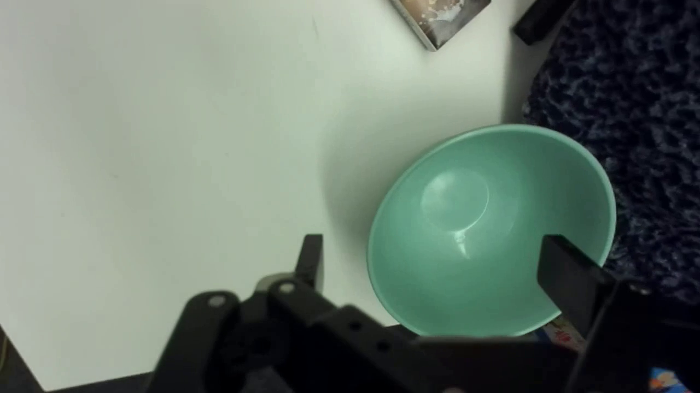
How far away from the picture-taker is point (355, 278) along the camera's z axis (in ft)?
1.25

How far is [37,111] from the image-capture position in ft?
0.97

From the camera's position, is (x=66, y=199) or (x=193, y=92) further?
(x=66, y=199)

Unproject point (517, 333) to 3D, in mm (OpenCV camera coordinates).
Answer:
(124, 101, 300)

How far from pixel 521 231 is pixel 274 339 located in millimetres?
273

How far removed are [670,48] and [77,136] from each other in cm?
38.5

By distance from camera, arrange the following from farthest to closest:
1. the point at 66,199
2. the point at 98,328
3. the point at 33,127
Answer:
1. the point at 98,328
2. the point at 66,199
3. the point at 33,127

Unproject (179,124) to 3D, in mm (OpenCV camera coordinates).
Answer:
(-133, -57, 308)

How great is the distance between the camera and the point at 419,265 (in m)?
0.33

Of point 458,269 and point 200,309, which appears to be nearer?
point 200,309

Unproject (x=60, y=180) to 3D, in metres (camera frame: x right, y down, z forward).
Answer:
(-0.230, -0.014, 0.318)

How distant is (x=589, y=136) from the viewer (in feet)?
0.91

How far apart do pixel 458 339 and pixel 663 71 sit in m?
0.21

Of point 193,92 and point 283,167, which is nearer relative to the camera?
point 193,92

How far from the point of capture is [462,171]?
32.4cm

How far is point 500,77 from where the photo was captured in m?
0.31

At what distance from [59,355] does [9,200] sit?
0.16 m

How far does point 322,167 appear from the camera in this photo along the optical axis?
332 mm

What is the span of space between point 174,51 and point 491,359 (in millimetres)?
290

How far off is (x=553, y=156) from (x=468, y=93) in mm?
85

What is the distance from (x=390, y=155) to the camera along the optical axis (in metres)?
0.33

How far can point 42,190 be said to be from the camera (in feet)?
1.05

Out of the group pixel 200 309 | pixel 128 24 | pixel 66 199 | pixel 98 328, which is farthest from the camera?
pixel 98 328
